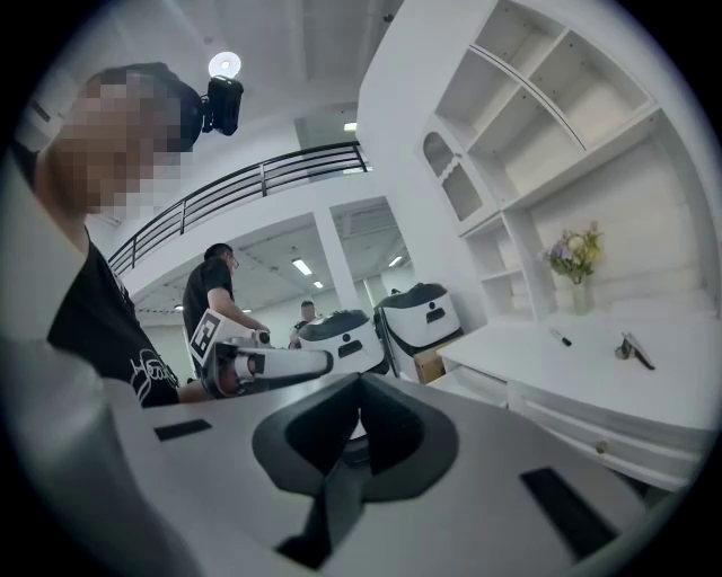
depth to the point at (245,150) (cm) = 223.3
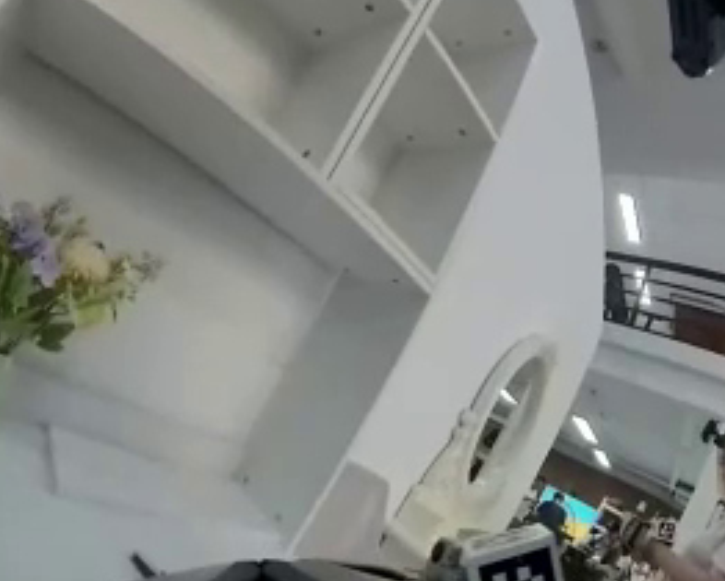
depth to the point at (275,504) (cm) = 68.9
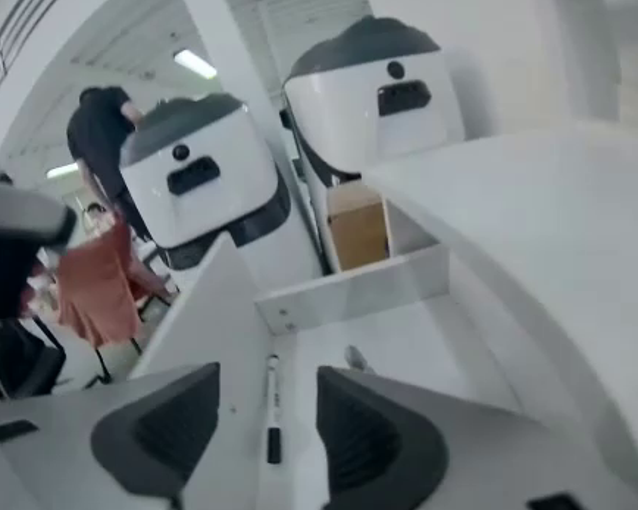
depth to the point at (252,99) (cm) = 107.2
